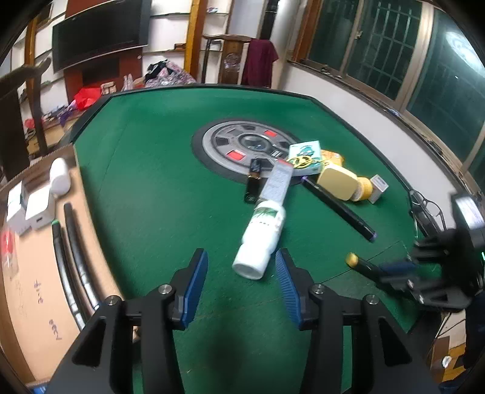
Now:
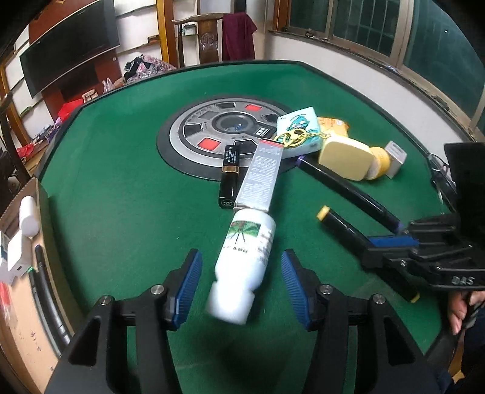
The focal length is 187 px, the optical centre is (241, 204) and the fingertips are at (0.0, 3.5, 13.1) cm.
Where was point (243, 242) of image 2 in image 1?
[266, 219]
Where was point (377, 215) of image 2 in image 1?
[357, 226]
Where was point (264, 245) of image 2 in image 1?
[279, 224]
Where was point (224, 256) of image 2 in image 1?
[252, 228]
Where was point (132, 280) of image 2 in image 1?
[165, 244]
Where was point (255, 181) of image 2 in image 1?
[273, 185]
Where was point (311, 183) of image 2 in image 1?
[310, 196]
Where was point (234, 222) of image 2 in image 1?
[259, 208]
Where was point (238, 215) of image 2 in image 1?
[262, 204]
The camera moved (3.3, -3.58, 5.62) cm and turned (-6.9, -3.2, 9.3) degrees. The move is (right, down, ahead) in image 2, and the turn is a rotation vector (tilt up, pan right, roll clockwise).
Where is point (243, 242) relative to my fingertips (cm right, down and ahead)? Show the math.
Match in image 1: (266, 219)
Lens distortion: small
Corrected for the turn = (266, 219) rotated by (6.9, 3.2, -9.3) degrees = (277, 191)
Disparity in y = 191 − 242 = -51 px
Pixels from centre = 191 − 204 = -13 px
Depth = (focal length × move down − pixels from centre × move ahead) ÷ disparity = (187 × (-3.58) − (-13) × 5.62) ÷ (-51) = (-669.46 − (-73.06)) ÷ (-51) = -596.4 ÷ (-51) = 11.7 cm
Right of the camera = (x − centre x) × depth ÷ focal length = (243 − 241) × 11.7 ÷ 187 = 0.1 cm
Down from the camera = (y − centre y) × depth ÷ focal length = (242 − 204) × 11.7 ÷ 187 = 2.4 cm
From the fingertips = (right, down, depth) − fingertips = (0.1, 2.4, 11.7) − (0.0, 3.5, 13.1) = (0.1, -1.1, -1.4) cm
If I closed now, would that point be between the fingertips? maybe
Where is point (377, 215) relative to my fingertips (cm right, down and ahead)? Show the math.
Match in image 1: (357, 226)
Lens distortion: large, but it mostly cancels out here
Corrected for the turn = (357, 226) rotated by (6.9, 3.2, -9.3) degrees = (372, 183)
Disparity in y = 183 − 215 = -32 px
Pixels from centre = 183 − 204 = -21 px
Depth = (focal length × move down − pixels from centre × move ahead) ÷ disparity = (187 × (-3.58) − (-21) × 5.62) ÷ (-32) = (-669.46 − (-118.02)) ÷ (-32) = -551.44 ÷ (-32) = 17.2 cm
Right of the camera ≈ 15.5 cm
Down from the camera ≈ 1.3 cm
From the fingertips = (right, down, depth) − fingertips = (15.5, 1.3, 17.2) − (0.0, 3.5, 13.1) = (15.5, -2.2, 4.1) cm
If I closed now, would that point be between the fingertips? no
